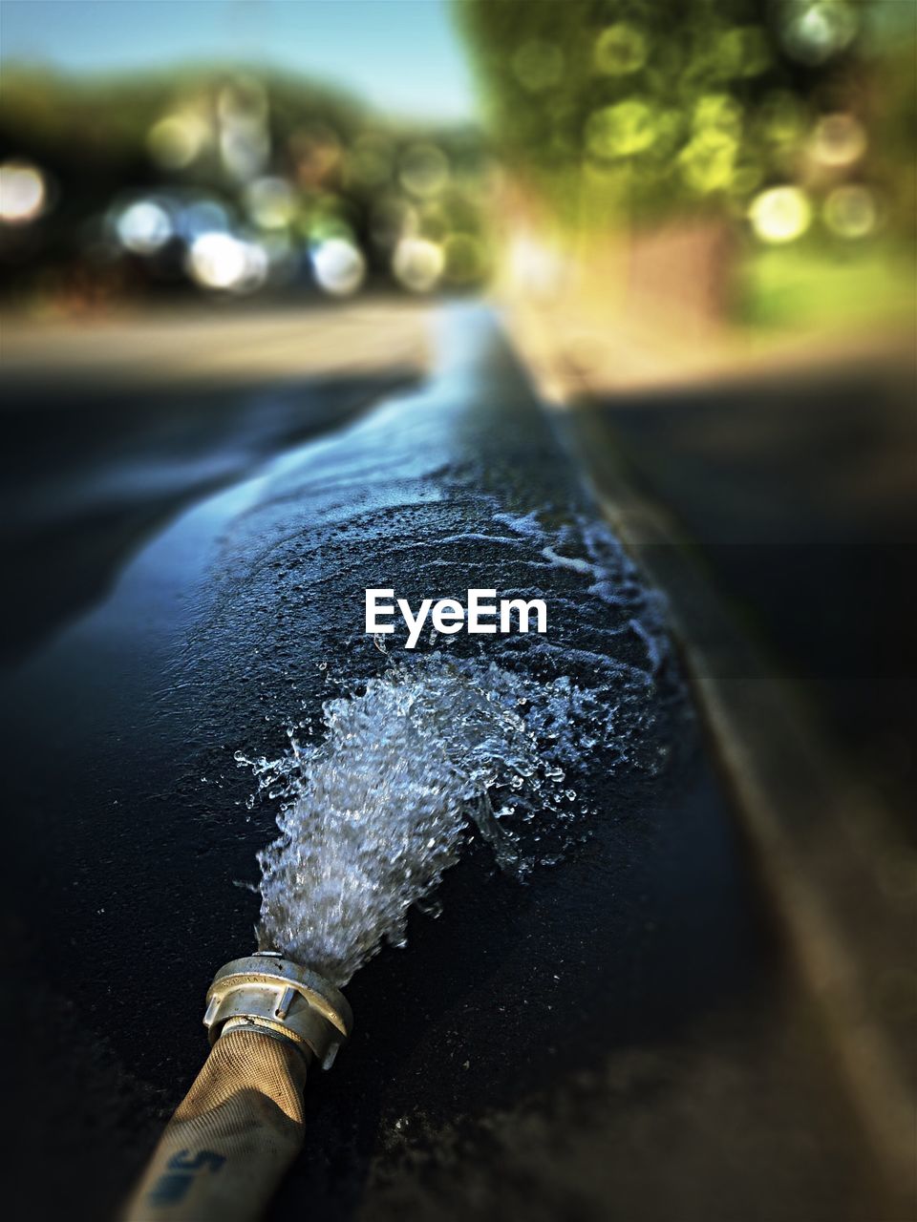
is the camera less than 200 centimeters away from the metal nozzle seen at (279, 1004)
Write 1 for yes and 0 for no. Answer: 1
Give me the depth of the point at (286, 958). Answer: 113.5 centimeters.
Let me check the distance from the point at (728, 996) to the metal nozzle seen at (279, 1004). Answer: 33.3 centimeters.
Looking at this photo, what's the depth of the point at (489, 574)? Answer: 123.6 centimeters.
Distance, the point at (277, 908) to the point at (489, 574)? Answer: 27.3 centimeters.
how far away is the point at (277, 908) from the camera in this shot Answer: 116.1 centimeters.
